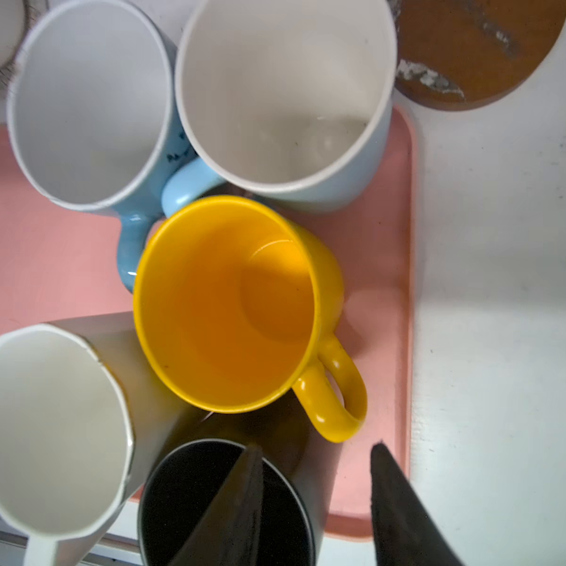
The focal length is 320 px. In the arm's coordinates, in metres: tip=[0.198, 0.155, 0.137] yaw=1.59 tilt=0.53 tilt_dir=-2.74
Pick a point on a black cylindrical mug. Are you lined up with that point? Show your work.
Black cylindrical mug: pixel (186, 478)
Where the gripper would land: (336, 411)
Error right in the picture ≈ -0.072 m
Error up in the picture ≈ -0.036 m
Picture right, in the arm's axes = (cos(yaw), sin(yaw)) = (cos(1.59), sin(1.59)) = (-0.019, 1.000)
Picture up, in the arm's axes = (-sin(yaw), cos(yaw)) = (-1.000, -0.019)
Move = error right * picture right + error up * picture up = -0.072 * (-0.019, 1.000) + (-0.036) * (-1.000, -0.019) = (0.037, -0.071) m
Target = tip + move = (0.198, 0.155) + (0.037, -0.071) = (0.235, 0.084) m
Distance to move = sqrt(0.037^2 + (-0.071)^2) = 0.080 m
Lined up (within 0.02 m)? 0.080 >= 0.02, so no
